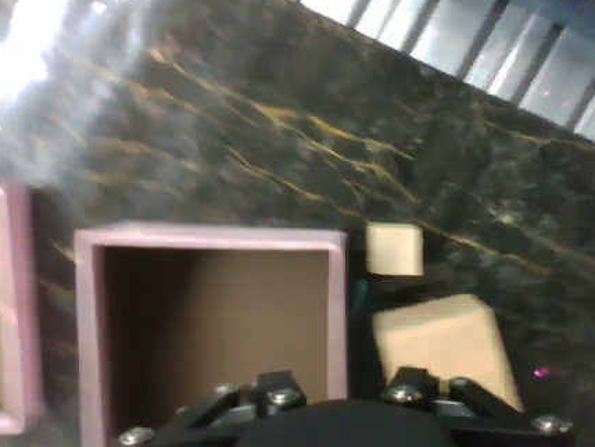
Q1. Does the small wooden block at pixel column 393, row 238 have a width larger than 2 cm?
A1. yes

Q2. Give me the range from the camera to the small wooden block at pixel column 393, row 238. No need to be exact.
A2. About 40 cm.

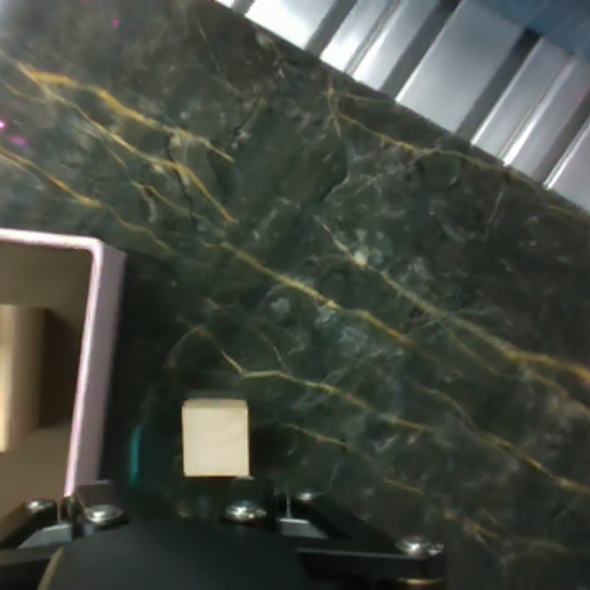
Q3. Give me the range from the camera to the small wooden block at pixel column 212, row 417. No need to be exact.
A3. About 31 cm.

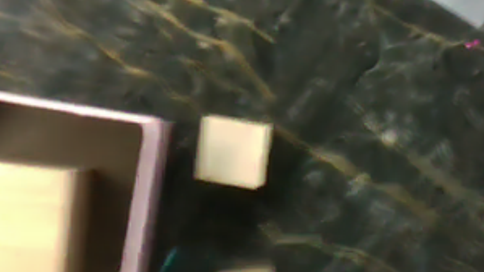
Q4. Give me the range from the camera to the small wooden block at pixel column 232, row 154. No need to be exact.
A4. About 34 cm.

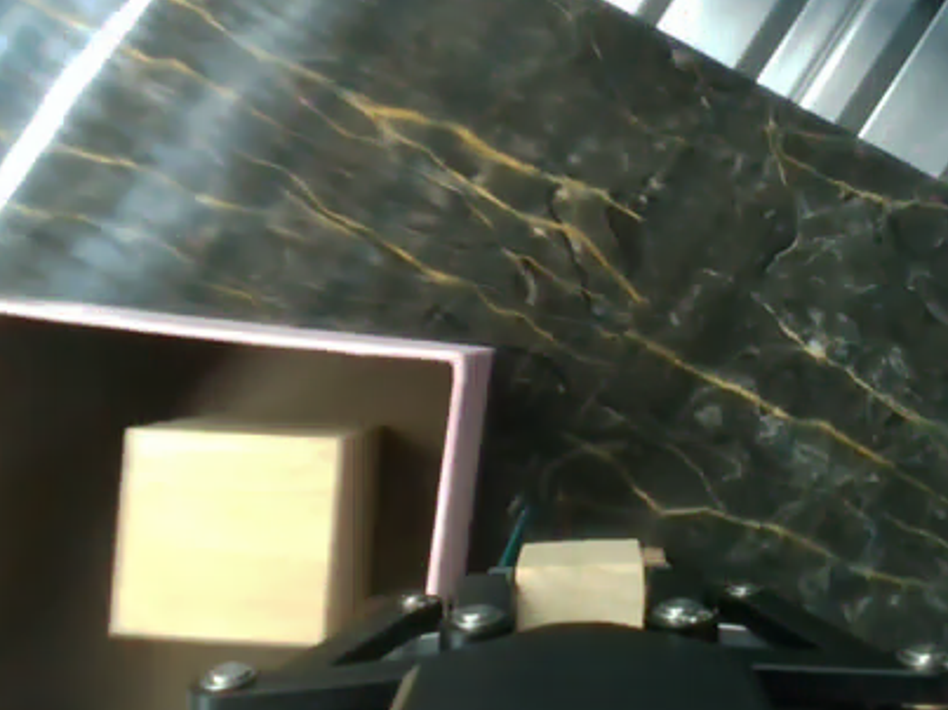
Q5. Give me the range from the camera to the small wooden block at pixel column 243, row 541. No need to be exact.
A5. About 30 cm.

